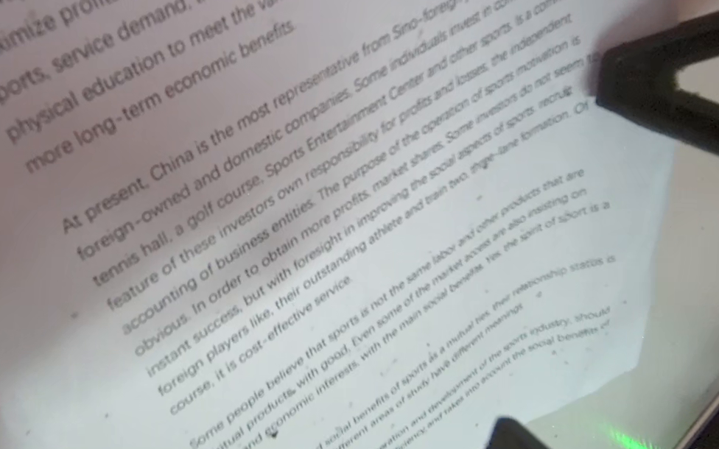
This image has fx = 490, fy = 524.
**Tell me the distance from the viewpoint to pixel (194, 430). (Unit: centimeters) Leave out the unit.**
11.8

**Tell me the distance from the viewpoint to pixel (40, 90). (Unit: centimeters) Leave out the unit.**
7.1

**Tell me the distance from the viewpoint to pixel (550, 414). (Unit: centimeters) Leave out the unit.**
23.3

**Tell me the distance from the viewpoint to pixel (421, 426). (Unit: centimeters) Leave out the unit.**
17.8

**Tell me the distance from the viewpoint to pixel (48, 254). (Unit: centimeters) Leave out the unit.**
8.1

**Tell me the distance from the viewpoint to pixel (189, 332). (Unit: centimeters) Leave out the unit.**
10.8

